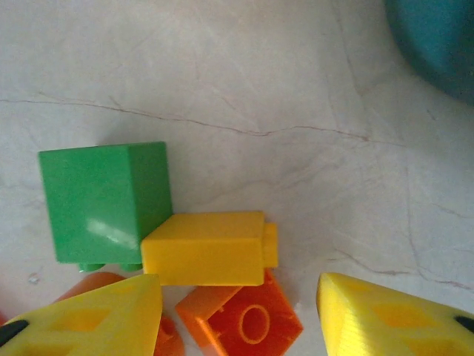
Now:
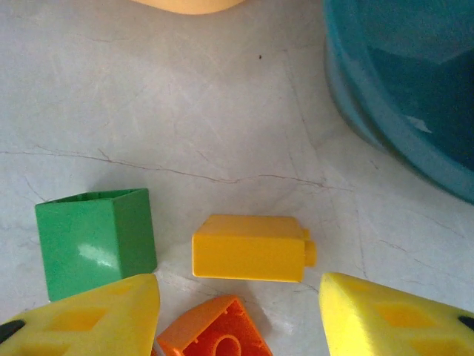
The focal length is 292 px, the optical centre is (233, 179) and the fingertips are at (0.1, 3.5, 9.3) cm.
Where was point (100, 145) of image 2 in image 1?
[111, 92]
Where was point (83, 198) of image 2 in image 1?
[92, 151]
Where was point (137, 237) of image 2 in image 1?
[154, 195]
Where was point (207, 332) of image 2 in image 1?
[233, 301]
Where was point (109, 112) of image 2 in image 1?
[122, 53]
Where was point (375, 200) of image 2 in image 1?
[429, 157]
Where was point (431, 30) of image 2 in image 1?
out of view
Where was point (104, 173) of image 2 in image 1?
[115, 125]
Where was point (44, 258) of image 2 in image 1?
[50, 217]
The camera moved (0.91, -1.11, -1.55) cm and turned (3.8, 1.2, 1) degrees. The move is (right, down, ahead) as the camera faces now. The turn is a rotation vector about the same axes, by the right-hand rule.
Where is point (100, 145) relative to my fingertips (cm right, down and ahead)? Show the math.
Match in image 1: (111, 92)
Lens distortion: small
Without the rotation = (111, 92) rotated by (-3.8, -1.2, -1) degrees = (105, 114)
Shift in y = 114 - 145 = -31 px
Pixels from centre = 114 - 179 = -65 px
Depth = (focal length * move down - pixels from centre * move ahead) / shift = (292 * (-1.11) - (-65) * (-1.55)) / (-31) = (-324.12 - 100.75) / (-31) = -424.87 / (-31) = 13.7 cm
Right of the camera = (x - centre x) * depth / focal length = (100 - 233) * 13.7 / 292 = -6.2 cm
Down from the camera = (y - centre y) * depth / focal length = (145 - 179) * 13.7 / 292 = -1.6 cm
From the fingertips = (right, down, depth) - fingertips = (-6.2, -1.6, 13.7) - (0.1, 3.5, 9.3) = (-6.3, -5.1, 4.4) cm
Between the fingers? no
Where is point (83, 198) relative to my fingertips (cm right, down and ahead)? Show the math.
Match in image 1: (92, 151)
Lens distortion: small
Without the rotation = (92, 151) rotated by (-3.8, -1.2, -1) degrees = (85, 173)
Shift in y = 173 - 198 = -25 px
Pixels from centre = 173 - 179 = -6 px
Depth = (focal length * move down - pixels from centre * move ahead) / shift = (292 * (-1.11) - (-6) * (-1.55)) / (-25) = (-324.12 - 9.3) / (-25) = -333.42 / (-25) = 13.3 cm
Right of the camera = (x - centre x) * depth / focal length = (83 - 233) * 13.3 / 292 = -6.8 cm
Down from the camera = (y - centre y) * depth / focal length = (198 - 179) * 13.3 / 292 = 0.9 cm
From the fingertips = (right, down, depth) - fingertips = (-6.8, 0.9, 13.3) - (0.1, 3.5, 9.3) = (-6.9, -2.6, 4.0) cm
Between the fingers? no
